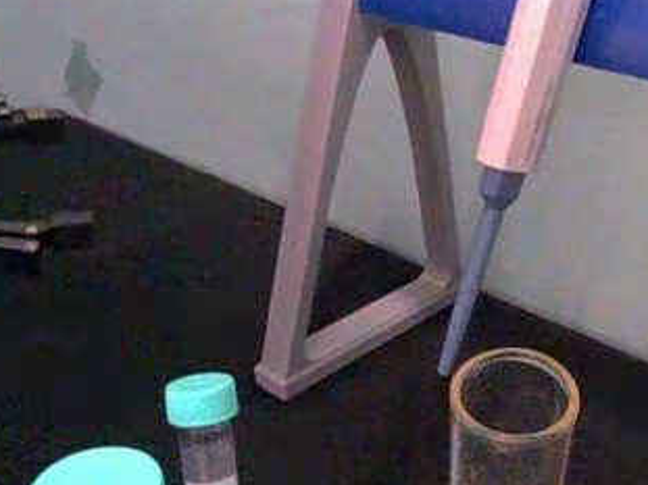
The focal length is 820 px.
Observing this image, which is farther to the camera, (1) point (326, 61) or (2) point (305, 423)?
(2) point (305, 423)

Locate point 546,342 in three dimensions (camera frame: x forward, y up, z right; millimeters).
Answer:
(504, -63, 140)

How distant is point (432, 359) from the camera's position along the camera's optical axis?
1.612 ft

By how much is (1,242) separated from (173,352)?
14.9cm

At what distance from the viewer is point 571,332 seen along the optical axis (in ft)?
1.679

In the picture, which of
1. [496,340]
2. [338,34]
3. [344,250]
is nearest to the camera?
[338,34]

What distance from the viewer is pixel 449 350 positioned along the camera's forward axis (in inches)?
13.99

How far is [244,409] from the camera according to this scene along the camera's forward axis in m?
0.457

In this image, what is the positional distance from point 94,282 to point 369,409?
23.5 centimetres

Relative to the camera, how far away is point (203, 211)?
27.03 inches

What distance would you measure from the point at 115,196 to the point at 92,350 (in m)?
0.229

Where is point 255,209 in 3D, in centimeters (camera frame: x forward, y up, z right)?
(69.0, 2.7, -5.4)

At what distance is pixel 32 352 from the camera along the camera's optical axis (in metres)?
0.513

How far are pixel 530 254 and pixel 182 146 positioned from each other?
382 mm

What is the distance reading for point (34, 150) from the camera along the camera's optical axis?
2.671 feet

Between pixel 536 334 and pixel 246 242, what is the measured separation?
0.236m

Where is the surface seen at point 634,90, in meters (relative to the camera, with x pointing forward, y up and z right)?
(0.438, 0.085, 0.172)

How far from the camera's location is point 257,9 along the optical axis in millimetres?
649

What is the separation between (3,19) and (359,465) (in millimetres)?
736

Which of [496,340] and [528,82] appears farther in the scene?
[496,340]

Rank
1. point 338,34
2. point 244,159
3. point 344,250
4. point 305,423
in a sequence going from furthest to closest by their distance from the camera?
1. point 244,159
2. point 344,250
3. point 305,423
4. point 338,34

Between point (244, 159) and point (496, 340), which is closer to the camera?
point (496, 340)

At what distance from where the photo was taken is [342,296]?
22.26 inches
